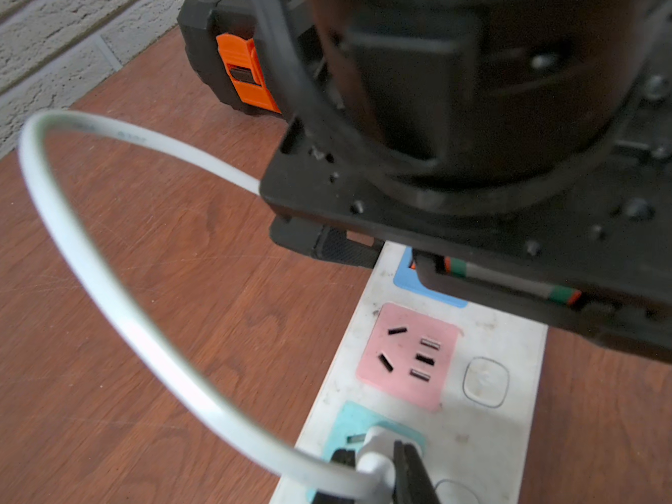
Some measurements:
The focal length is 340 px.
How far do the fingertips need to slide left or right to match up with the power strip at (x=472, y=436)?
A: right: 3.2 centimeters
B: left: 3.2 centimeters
A
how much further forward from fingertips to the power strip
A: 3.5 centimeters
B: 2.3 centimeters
B
